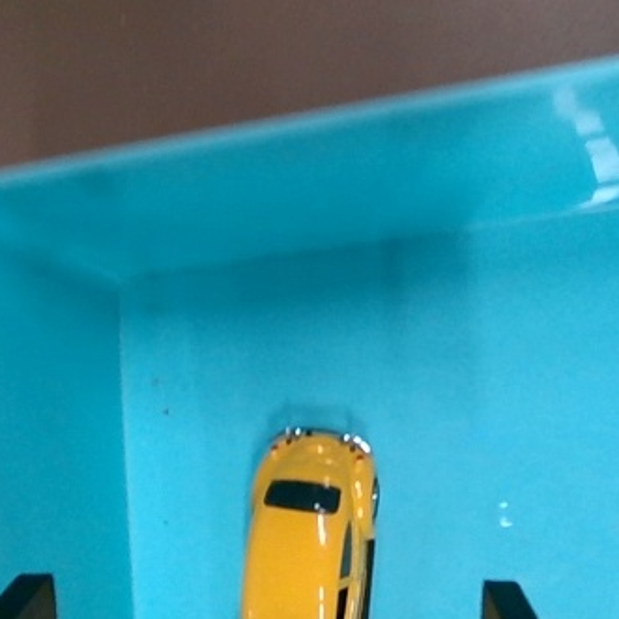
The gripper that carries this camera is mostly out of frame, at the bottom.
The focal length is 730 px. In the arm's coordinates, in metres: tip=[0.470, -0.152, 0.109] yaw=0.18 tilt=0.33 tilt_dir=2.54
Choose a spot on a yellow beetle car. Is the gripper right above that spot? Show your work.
Yellow beetle car: pixel (315, 492)
Where the gripper would land: (355, 528)
Offset right in the picture ≈ -0.014 m
Offset up in the picture ≈ 0.013 m
Picture right, in the arm's axes = (cos(yaw), sin(yaw)) = (cos(0.18), sin(0.18)) = (0.984, 0.179)
Picture up, in the arm's axes = (-sin(yaw), cos(yaw)) = (-0.179, 0.984)
Move = offset right · picture right + offset up · picture up = -0.014 · (0.984, 0.179) + 0.013 · (-0.179, 0.984) = (-0.016, 0.010) m
Goal = tip + move = (0.470, -0.152) + (-0.016, 0.010) = (0.454, -0.142) m
Length of the move = √((-0.016)² + 0.010²) = 0.019 m
Lined up (within 0.02 m)? 0.019 < 0.02, so yes
